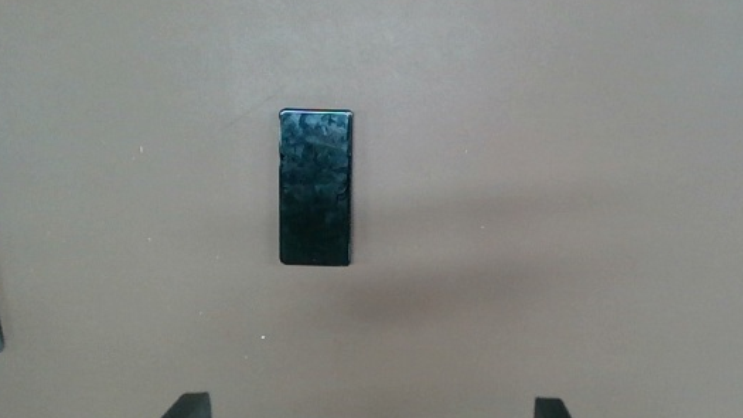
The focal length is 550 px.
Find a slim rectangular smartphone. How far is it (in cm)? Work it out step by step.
Pixel: (314, 143)
Edge pixels: (315, 109), (315, 264)
Size in the image = 264 - 109 = 155 px
Actual size: about 15.5 cm
Distance from the camera = focal length * actual size / size in the image = 550 * 15.5 / 155 = 55.0 cm
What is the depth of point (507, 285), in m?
0.580
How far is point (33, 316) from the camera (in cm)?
56.5
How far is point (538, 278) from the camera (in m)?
0.581
